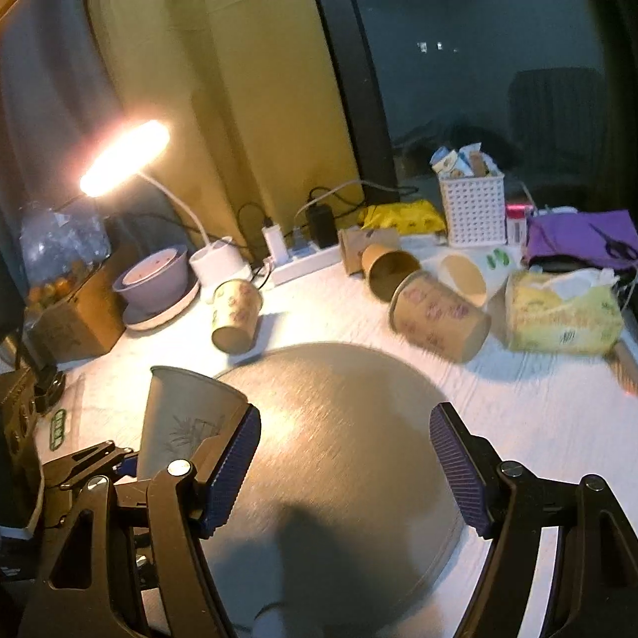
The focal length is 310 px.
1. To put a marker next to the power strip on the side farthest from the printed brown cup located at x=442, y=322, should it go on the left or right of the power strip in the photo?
Left
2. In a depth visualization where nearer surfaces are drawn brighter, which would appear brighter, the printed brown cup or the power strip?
The printed brown cup
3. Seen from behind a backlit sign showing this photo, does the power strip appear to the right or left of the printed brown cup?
Right
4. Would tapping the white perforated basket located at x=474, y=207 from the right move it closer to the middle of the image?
Yes
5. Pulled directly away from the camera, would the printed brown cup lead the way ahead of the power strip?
No
